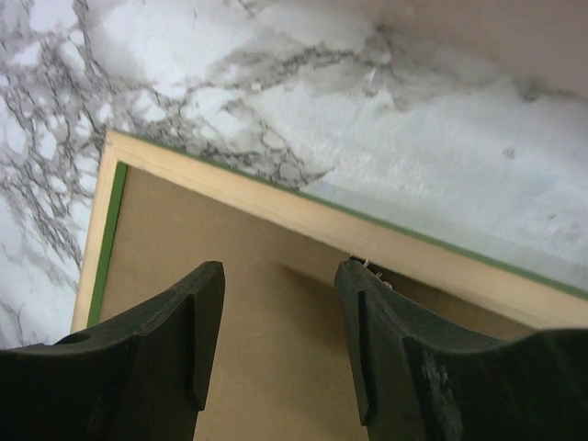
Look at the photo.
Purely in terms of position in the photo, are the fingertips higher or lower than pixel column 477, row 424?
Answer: Higher
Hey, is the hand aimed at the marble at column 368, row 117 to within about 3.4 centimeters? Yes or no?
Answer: No
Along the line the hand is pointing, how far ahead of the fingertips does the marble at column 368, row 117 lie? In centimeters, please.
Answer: 5.7 centimeters
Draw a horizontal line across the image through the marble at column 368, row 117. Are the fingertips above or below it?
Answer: Below
